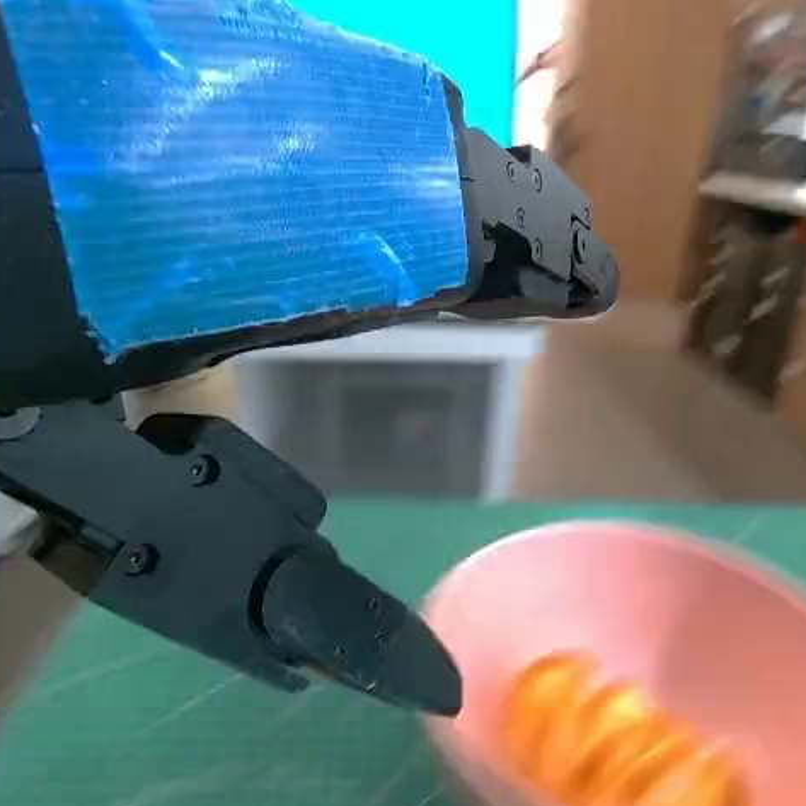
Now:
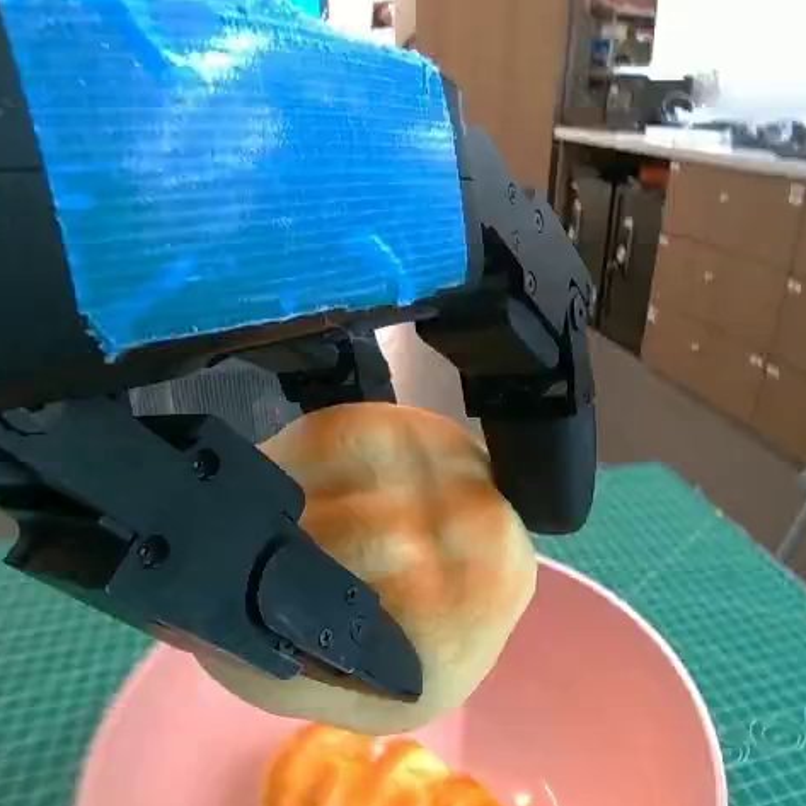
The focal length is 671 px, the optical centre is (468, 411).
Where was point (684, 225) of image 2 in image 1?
out of view
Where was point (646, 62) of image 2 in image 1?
[802, 120]
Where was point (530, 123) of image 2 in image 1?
[676, 177]
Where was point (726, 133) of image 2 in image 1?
out of view
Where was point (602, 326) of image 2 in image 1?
[735, 382]
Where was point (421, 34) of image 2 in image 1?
[575, 91]
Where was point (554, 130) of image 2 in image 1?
[699, 185]
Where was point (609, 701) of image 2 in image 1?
[790, 683]
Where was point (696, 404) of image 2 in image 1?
out of view
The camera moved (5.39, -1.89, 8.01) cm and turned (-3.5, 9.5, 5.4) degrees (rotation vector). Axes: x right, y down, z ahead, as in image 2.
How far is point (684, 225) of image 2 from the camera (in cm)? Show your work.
Same point in image 1: out of view, so can't triangulate
Depth by eye ≈ 238.1 cm
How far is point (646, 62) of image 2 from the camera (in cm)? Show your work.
Same point in image 1: (802, 120)
Lens distortion: small
Without the rotation = (802, 120) rotated by (3.5, -9.5, -5.4) degrees = (651, 66)
Shift in x = 651 - 646 = 5 px, too small to triangulate
Depth by eye ≈ 314.8 cm
